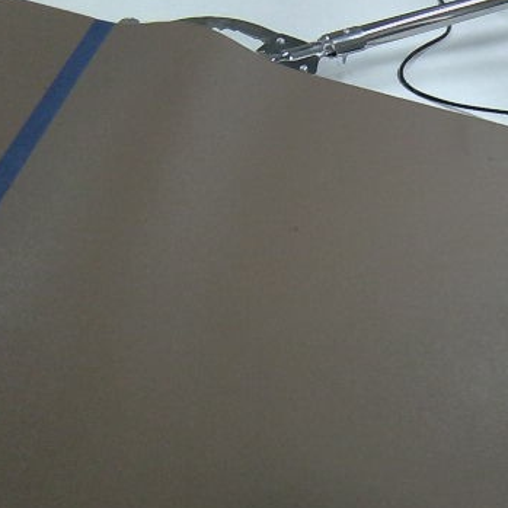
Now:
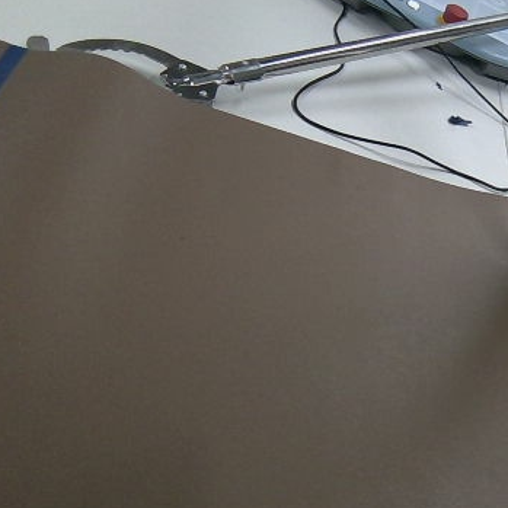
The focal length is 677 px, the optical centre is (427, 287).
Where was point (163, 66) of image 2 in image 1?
[260, 41]
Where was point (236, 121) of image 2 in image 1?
[347, 89]
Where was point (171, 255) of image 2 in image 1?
[284, 248]
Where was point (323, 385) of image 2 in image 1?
[474, 400]
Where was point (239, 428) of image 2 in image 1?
[378, 460]
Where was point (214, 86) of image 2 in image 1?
[315, 60]
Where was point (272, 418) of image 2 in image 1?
[417, 446]
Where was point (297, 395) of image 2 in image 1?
[444, 414]
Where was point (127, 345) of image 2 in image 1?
[240, 360]
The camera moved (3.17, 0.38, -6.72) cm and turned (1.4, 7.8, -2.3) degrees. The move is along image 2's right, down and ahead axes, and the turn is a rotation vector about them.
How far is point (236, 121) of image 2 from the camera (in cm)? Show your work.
Match in image 1: (347, 89)
Lens distortion: small
Without the rotation = (347, 89) rotated by (-1.4, -7.8, 2.3) degrees = (260, 97)
Parallax in x = 260 - 236 = 24 px
Pixels from centre = 260 - 427 = -167 px
Depth = (focal length * move right - pixels from centre * move ahead) / parallax = (677 * 3.17 - (-167) * (-6.72)) / 24 = (2146.09 - 1122.24) / 24 = 1023.85 / 24 = 42.7 cm
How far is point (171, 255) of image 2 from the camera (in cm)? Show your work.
Match in image 1: (284, 248)
Lens distortion: small
Without the rotation = (284, 248) rotated by (-1.4, -7.8, 2.3) degrees = (186, 256)
Parallax in x = 186 - 171 = 15 px
Pixels from centre = 186 - 427 = -241 px
Depth = (focal length * move right - pixels from centre * move ahead) / parallax = (677 * 3.17 - (-241) * (-6.72)) / 15 = (2146.09 - 1619.52) / 15 = 526.57 / 15 = 35.1 cm
